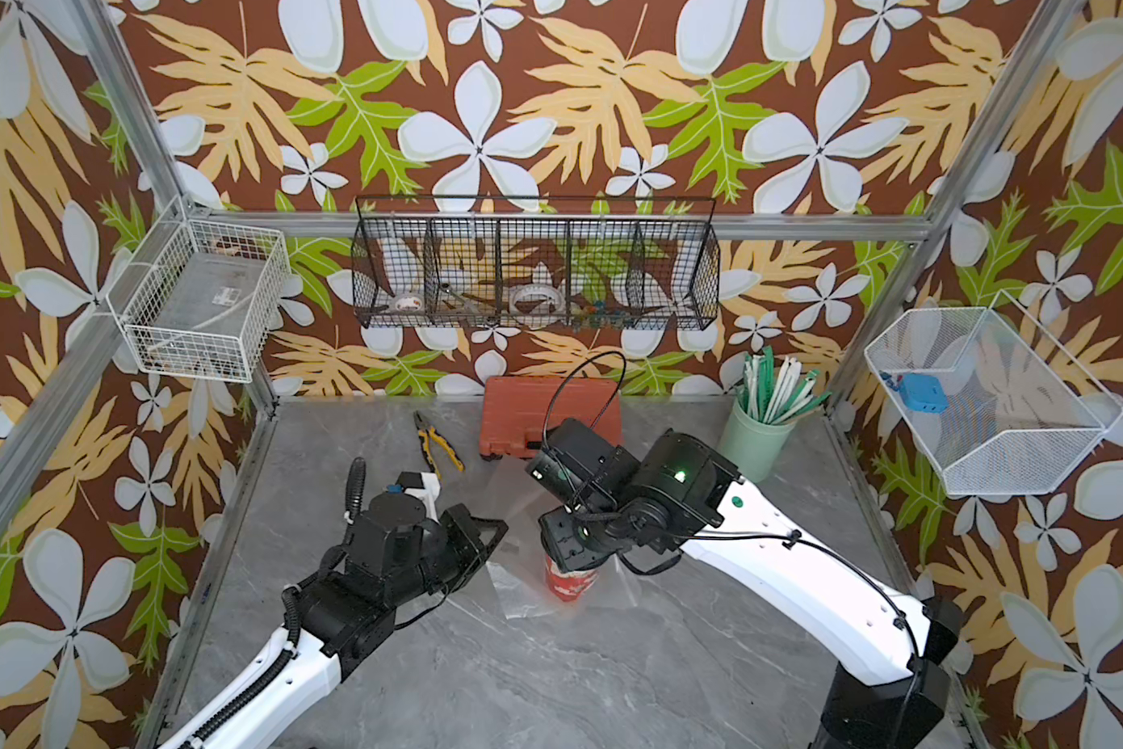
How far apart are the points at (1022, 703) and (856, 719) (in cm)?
53.5
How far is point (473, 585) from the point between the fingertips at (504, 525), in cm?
8.8
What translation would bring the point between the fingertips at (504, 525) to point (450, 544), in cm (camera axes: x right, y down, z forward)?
-5.9, 1.1, -9.4
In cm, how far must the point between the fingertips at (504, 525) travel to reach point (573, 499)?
24.7
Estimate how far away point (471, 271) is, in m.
1.001
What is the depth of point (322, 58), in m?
0.784
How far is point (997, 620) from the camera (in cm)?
83.4
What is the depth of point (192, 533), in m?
1.008
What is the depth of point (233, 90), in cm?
81.5
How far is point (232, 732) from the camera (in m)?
0.455
